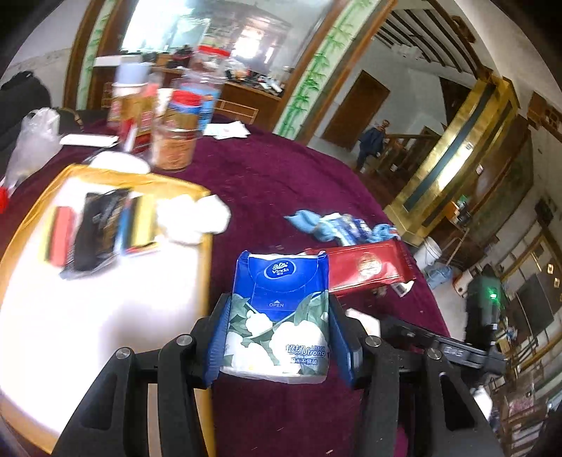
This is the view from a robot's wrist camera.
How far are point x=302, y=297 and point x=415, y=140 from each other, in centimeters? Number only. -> 409
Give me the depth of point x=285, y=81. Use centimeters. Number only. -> 103
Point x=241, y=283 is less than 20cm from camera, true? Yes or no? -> yes
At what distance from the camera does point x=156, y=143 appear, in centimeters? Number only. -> 28
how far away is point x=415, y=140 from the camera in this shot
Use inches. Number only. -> 114
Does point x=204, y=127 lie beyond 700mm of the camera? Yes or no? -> no
